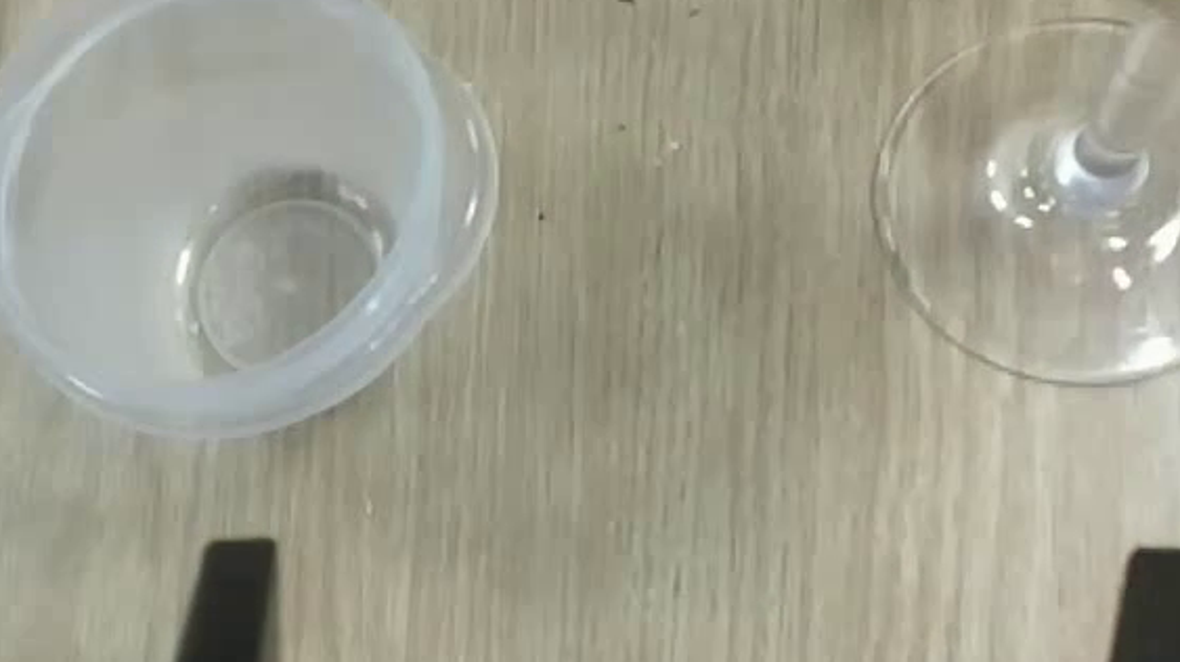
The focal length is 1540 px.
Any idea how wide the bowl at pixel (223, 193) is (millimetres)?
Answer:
96 millimetres
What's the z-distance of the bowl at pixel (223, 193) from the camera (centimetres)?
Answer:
33.8 centimetres
